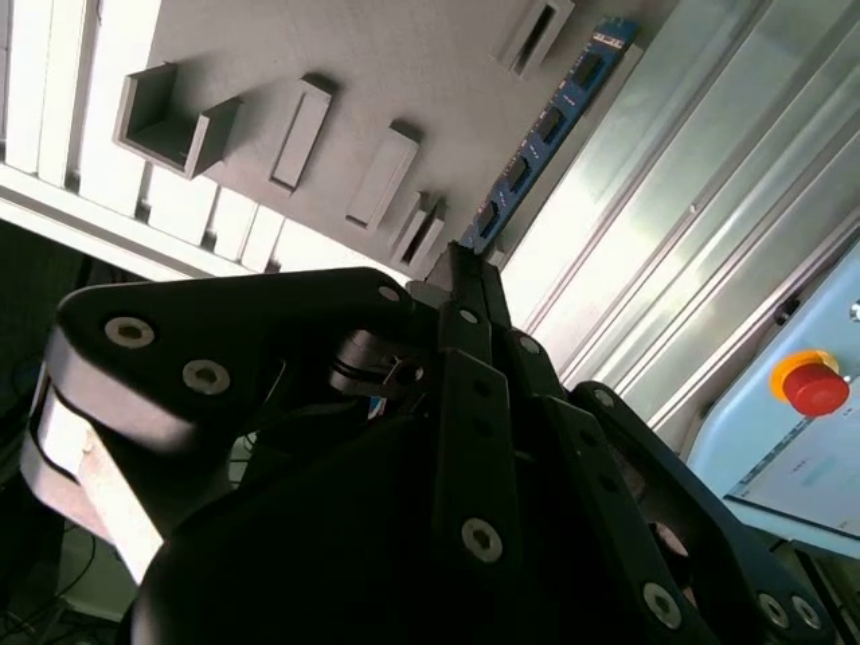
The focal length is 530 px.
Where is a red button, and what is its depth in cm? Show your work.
Pixel: (816, 390)
Edges: (796, 409), (834, 371)
Apparent span = sqrt((834 - 796)^2 + (409 - 371)^2) = 54 px
True span: about 2.8 cm
Distance from the camera = focal length * true span / apparent span = 530 * 2.8 / 54 = 27.5 cm
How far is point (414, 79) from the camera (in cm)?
25.6
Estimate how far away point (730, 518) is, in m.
0.10
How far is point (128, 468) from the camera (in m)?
0.07
